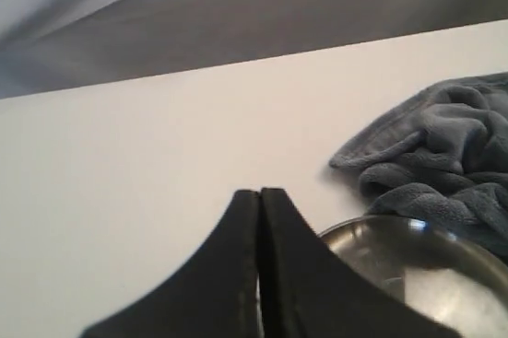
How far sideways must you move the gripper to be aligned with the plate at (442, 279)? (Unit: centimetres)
Right 18.5 centimetres

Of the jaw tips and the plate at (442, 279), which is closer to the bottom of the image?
The plate at (442, 279)

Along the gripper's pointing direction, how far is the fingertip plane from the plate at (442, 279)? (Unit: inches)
10.7 inches

